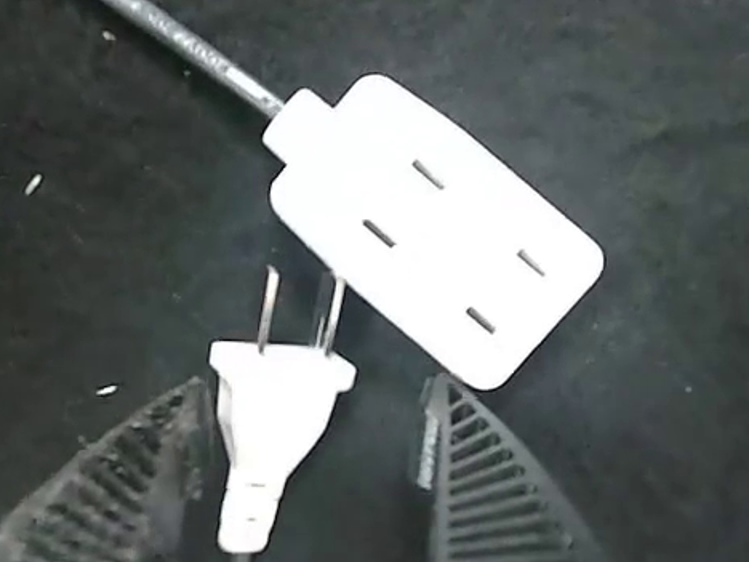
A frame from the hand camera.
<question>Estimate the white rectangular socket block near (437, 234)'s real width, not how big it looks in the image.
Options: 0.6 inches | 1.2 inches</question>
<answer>1.2 inches</answer>
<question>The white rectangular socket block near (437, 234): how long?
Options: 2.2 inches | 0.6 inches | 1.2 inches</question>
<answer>2.2 inches</answer>
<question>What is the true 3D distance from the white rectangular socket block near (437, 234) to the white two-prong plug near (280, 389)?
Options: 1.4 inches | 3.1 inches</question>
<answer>1.4 inches</answer>
